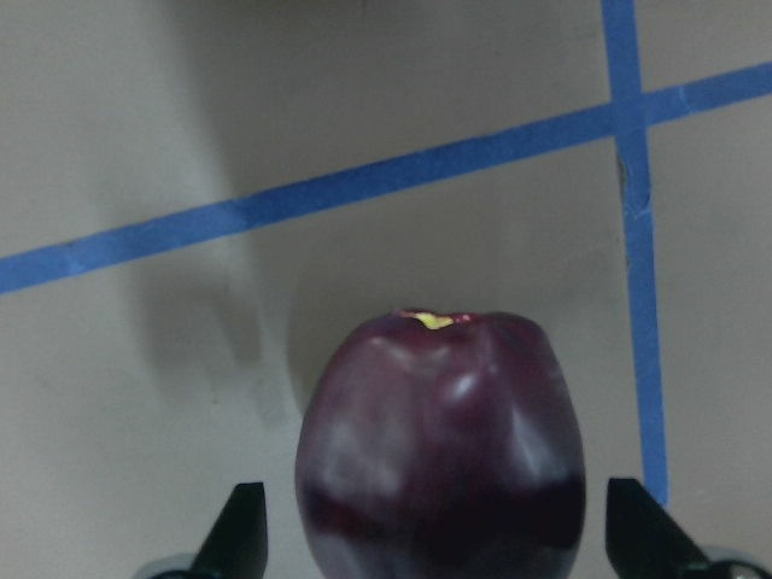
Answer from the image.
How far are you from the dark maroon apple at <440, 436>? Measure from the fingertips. about 30 mm
